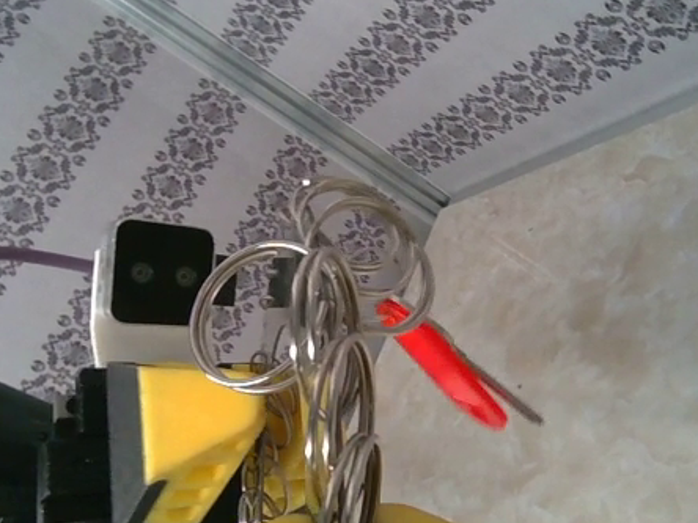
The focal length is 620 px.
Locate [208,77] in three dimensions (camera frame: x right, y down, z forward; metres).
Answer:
(-0.189, -0.245, 0.846)

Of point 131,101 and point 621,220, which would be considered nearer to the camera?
point 621,220

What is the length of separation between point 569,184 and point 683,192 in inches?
6.02

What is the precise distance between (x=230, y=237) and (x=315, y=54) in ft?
0.839

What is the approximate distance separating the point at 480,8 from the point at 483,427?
396mm

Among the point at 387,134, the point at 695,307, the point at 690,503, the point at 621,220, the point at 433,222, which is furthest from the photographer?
the point at 433,222

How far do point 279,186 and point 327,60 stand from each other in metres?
0.182

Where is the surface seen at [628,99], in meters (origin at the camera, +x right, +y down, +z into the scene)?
(0.276, -0.159, 0.624)

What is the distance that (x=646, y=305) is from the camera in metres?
0.463

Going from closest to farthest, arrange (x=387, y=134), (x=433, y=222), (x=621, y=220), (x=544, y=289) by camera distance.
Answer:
1. (x=621, y=220)
2. (x=544, y=289)
3. (x=387, y=134)
4. (x=433, y=222)

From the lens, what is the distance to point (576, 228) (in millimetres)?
594

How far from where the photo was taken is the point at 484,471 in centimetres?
51.7

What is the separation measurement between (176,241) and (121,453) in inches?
3.72

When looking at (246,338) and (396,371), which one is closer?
(396,371)

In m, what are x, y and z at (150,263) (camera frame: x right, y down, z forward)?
(-0.077, 0.001, 0.238)

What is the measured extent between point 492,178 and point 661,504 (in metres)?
0.512

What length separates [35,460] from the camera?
0.260 metres

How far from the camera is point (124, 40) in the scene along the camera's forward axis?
0.805 meters

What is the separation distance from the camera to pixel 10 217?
2.354 ft

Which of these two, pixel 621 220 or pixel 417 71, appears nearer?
pixel 621 220

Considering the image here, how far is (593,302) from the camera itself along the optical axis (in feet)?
1.694

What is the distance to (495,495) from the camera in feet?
1.610

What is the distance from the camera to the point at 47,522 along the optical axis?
0.653ft
